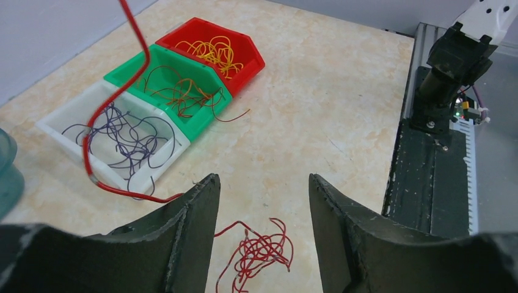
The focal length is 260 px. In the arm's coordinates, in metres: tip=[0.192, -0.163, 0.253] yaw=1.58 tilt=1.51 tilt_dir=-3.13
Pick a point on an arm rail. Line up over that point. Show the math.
Arm rail: pixel (434, 177)
Spot straight below the gripper: (265, 272)
Error right in the picture: about 0.280 m
Error up in the picture: about 0.145 m
Picture right, in the arm's axes = (cos(yaw), sin(yaw)) = (cos(1.58), sin(1.58)) = (-0.009, 1.000)
Picture up, in the arm's axes = (-sin(yaw), cos(yaw)) = (-1.000, -0.009)
Move = error right * picture right + error up * picture up = 0.280 * (-0.009, 1.000) + 0.145 * (-1.000, -0.009) = (-0.148, 0.279) m
New position = tip + move = (0.192, -0.163) + (-0.148, 0.279) = (0.044, 0.116) m
Distance to move = sqrt((-0.148)^2 + 0.279^2) = 0.316 m
Lined up before moving (within 0.02 m)? 0.316 >= 0.02, so no
